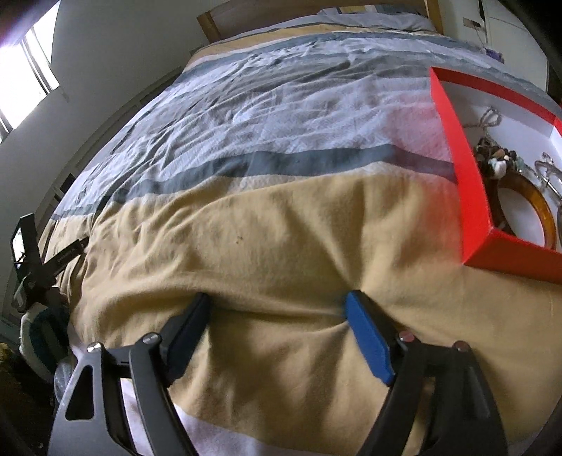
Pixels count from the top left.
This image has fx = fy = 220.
**Give me the depth of the point at (x=279, y=78). (Unit: cm) Digits only.**
29.2

**Measure how far the point at (x=317, y=413) and the point at (x=155, y=350) are from each other. (Unit: cm) Digits only.**
7.0

**Who's closer to the camera, the point at (x=193, y=128) or the point at (x=155, y=350)?**
point at (x=155, y=350)

**When you look at this picture and think about how far things are from the camera, which would you say is nearer, the point at (x=317, y=413) or the point at (x=117, y=229)?**
point at (x=317, y=413)

